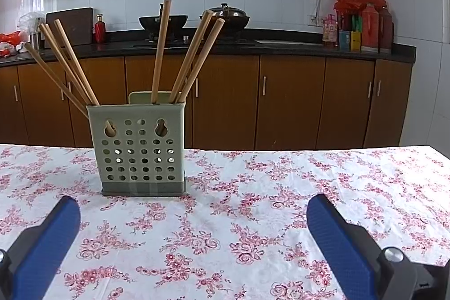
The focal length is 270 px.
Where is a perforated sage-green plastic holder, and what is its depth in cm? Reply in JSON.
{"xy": [139, 161], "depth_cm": 36.6}
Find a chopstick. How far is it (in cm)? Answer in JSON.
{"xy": [221, 22], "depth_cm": 27.9}
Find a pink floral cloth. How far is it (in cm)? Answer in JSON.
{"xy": [206, 299], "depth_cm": 21.7}
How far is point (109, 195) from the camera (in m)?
0.382
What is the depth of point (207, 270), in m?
0.255
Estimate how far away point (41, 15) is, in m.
1.851
